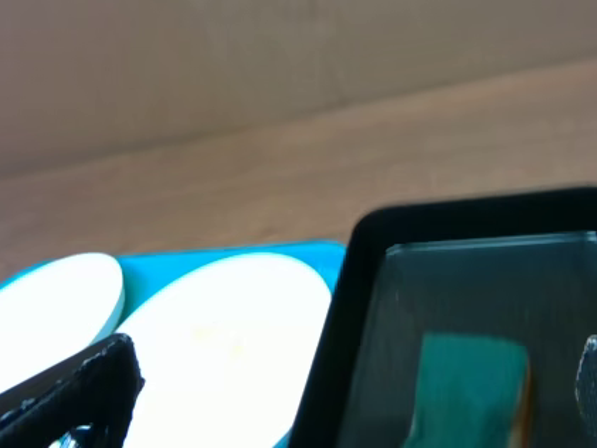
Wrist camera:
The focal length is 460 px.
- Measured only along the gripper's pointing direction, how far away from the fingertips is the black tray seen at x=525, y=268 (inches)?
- 7.7 in along the approach axis.
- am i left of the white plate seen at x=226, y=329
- No
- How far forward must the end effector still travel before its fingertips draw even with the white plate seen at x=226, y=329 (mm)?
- Estimated 203 mm.
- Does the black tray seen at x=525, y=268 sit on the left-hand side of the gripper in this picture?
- No
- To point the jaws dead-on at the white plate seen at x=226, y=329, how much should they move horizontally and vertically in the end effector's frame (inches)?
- Move 4.0 in left and 6.7 in down.
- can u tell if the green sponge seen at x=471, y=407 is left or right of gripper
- Hmm, right.
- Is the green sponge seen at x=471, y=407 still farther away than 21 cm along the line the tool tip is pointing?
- No
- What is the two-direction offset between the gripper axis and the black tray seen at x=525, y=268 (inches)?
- Move 4.5 in right and 4.3 in down.
